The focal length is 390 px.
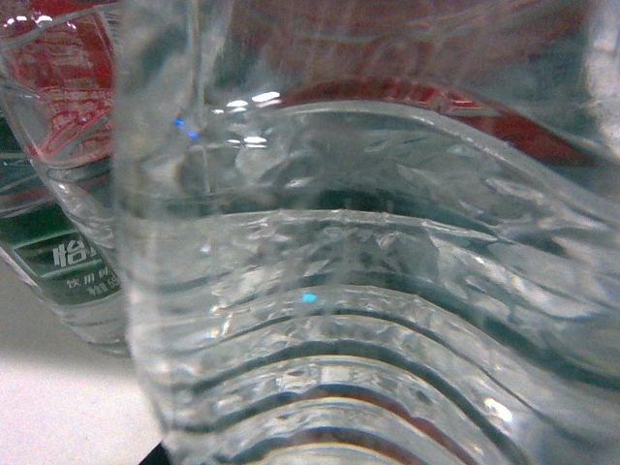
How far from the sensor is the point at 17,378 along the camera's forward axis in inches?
8.29

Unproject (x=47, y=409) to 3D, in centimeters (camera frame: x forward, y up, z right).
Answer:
(19.8, -8.7, -13.8)

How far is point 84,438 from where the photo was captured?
188 mm

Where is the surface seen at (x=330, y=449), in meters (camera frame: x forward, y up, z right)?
(0.109, -0.059, 0.004)

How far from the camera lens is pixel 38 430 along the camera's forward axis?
0.191 metres

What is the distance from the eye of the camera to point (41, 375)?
21.1cm

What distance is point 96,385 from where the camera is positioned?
0.205 m

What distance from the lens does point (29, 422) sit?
0.637ft

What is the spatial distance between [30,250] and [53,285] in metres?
0.020

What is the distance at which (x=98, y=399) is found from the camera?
0.200 meters

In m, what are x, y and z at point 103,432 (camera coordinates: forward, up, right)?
(0.189, -0.094, -0.105)

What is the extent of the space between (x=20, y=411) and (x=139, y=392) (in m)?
0.060

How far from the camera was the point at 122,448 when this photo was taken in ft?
0.603

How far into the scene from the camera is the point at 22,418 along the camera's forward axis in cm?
19.6
